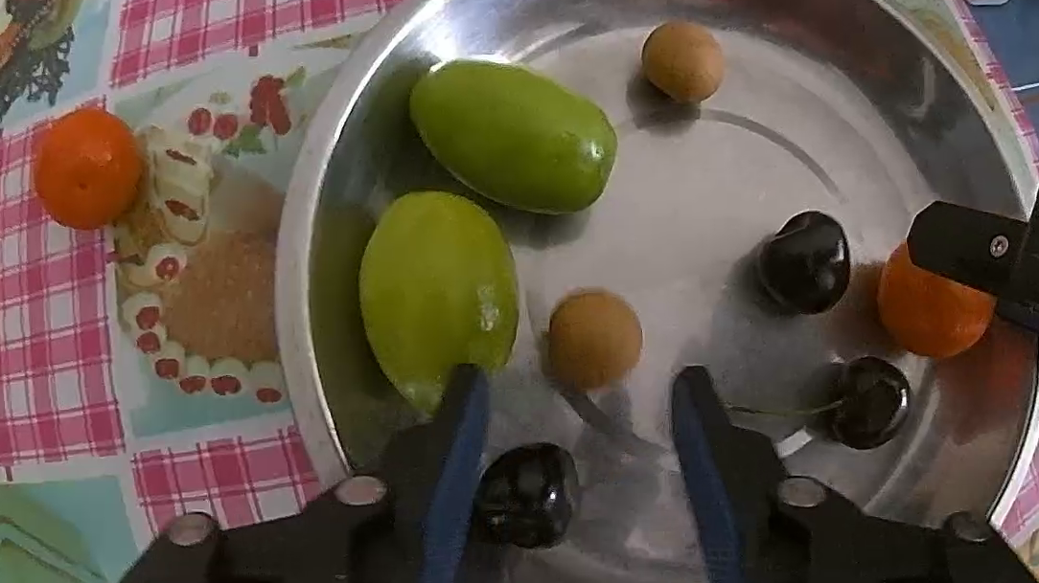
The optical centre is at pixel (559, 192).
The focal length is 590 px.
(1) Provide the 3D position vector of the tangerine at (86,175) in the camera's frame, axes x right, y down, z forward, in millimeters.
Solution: (-136, -14, 123)
